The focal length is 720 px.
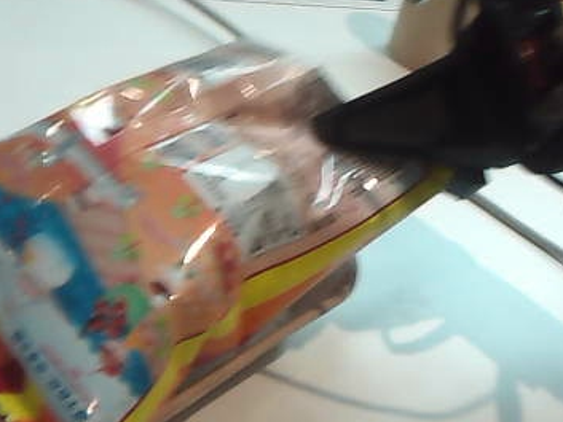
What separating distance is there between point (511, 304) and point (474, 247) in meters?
0.049

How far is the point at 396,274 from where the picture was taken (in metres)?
0.424

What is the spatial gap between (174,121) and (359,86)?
1.098ft

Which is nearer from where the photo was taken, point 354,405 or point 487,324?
point 354,405

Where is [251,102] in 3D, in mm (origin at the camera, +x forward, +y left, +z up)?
(283, 12, 42)

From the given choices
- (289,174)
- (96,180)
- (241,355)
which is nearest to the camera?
(96,180)

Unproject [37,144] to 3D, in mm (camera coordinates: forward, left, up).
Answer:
(244, 79, 22)

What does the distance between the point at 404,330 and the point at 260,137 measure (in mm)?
166

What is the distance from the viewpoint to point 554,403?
38.5cm

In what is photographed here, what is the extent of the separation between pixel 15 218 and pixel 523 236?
1.204 feet

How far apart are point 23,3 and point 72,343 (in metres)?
0.358

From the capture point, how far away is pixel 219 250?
242 millimetres

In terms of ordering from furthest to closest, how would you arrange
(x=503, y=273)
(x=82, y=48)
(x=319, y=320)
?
(x=82, y=48) → (x=503, y=273) → (x=319, y=320)

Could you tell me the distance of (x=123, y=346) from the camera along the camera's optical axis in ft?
0.714

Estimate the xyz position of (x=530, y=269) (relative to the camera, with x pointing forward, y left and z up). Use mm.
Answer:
(469, -165, -39)

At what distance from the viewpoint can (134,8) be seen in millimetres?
552

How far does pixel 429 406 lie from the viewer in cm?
35.6

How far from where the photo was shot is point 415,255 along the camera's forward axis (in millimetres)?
442

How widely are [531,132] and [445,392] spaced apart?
0.155 m

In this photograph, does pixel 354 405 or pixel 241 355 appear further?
pixel 354 405

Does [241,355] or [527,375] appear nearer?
[241,355]

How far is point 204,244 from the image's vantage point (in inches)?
9.46

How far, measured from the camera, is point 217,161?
0.853 ft
